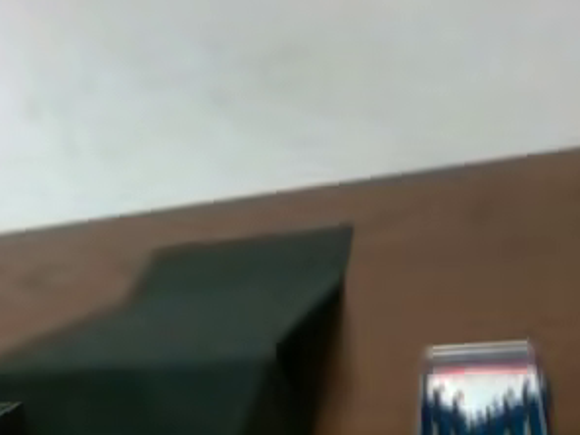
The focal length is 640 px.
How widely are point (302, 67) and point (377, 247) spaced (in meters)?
0.178

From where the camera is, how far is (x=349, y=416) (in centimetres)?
39.0

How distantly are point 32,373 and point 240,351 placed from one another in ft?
0.424

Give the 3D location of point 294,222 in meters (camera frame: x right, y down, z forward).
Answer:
(0.006, 0.005, 0.604)

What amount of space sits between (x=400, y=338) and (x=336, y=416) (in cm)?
7.6

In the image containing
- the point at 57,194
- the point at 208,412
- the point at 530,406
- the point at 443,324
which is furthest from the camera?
the point at 57,194

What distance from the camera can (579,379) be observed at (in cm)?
36.3

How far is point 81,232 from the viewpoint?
706 mm

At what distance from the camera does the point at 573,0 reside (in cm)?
49.9

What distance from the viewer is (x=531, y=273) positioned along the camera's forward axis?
1.484ft

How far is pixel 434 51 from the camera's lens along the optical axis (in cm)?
54.3

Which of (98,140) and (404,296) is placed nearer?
(404,296)

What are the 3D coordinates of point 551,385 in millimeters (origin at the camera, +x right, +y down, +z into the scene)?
(156, 100, 366)

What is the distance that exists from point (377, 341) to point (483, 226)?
0.149m

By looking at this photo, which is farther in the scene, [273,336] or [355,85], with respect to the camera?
[355,85]

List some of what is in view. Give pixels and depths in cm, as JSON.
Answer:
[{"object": "container", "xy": [163, 392], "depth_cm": 37.0}]

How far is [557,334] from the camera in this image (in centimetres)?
39.7

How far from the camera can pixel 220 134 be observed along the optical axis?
63.3 centimetres
